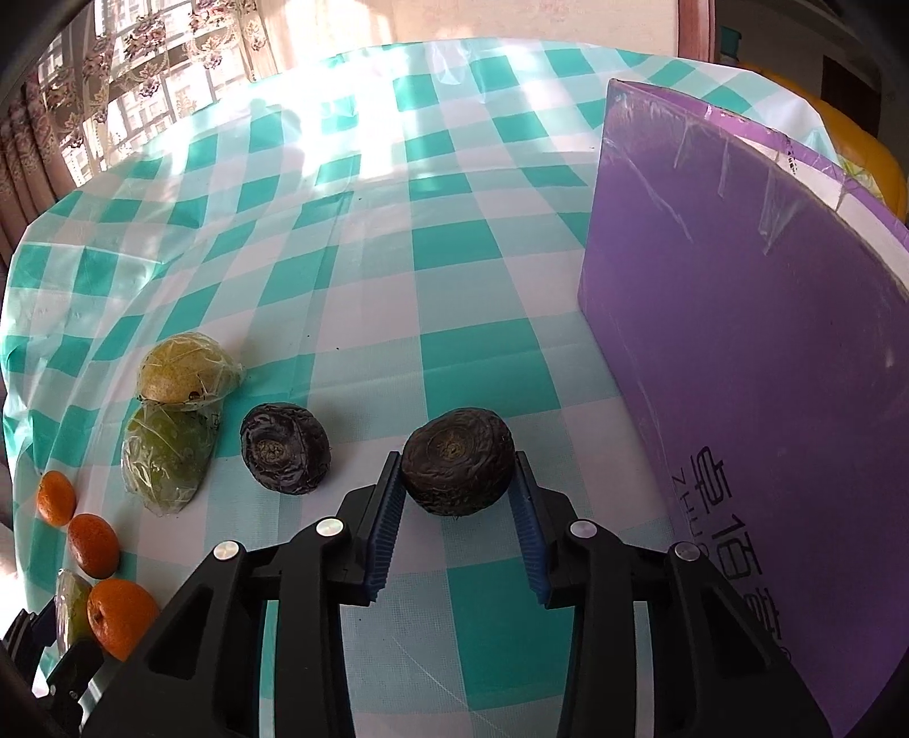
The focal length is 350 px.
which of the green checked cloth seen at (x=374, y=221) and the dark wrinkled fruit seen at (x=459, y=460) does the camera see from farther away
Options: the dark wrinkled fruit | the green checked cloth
the green checked cloth

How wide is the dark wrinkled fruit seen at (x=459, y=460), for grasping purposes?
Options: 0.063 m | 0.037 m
0.037 m

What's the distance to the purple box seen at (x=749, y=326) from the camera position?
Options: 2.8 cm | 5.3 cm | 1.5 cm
5.3 cm

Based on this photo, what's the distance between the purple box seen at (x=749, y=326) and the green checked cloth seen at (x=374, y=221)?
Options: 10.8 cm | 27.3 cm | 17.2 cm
27.3 cm

